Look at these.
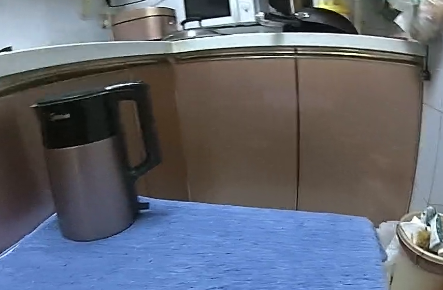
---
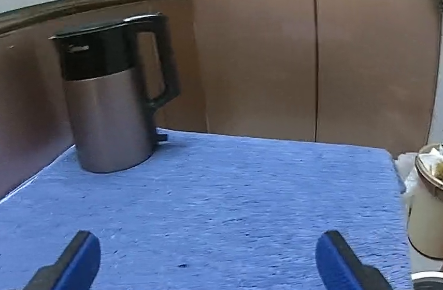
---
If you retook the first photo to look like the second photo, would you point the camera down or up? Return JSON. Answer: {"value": "down"}
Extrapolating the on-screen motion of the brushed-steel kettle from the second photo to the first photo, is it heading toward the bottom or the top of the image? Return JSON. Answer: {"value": "the bottom"}
